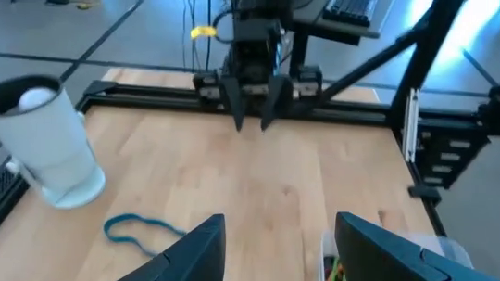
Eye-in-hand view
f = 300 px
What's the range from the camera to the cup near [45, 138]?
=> 40.6cm
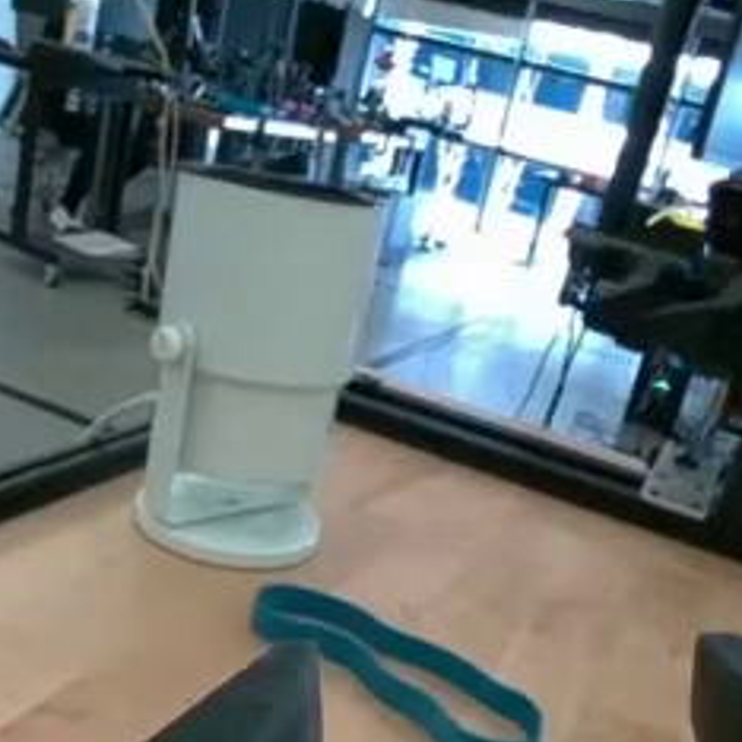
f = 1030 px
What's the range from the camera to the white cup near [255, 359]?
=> 50.0cm
